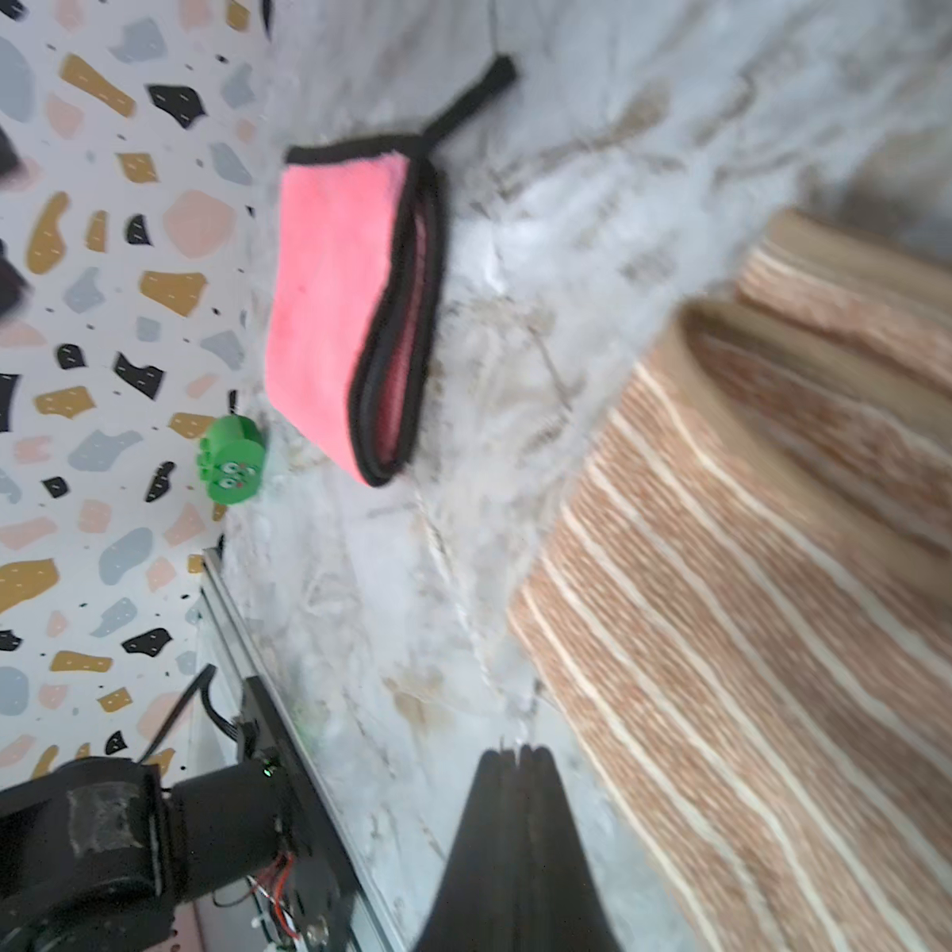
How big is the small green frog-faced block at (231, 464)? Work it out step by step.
True size ≈ 6.8 cm
Edge pixels: (231, 415), (231, 504)
Apparent size = 504 − 415 = 89 px
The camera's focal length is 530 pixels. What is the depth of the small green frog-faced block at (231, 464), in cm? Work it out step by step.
Depth = focal length × true size ÷ apparent size = 530 × 6.8 ÷ 89 = 40.5 cm
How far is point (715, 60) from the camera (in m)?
0.141
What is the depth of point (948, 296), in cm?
9.6
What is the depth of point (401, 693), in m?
0.257
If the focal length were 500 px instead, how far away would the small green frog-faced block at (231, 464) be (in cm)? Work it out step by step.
Depth = focal length × true size ÷ apparent size = 500 × 6.8 ÷ 89 = 38.2 cm
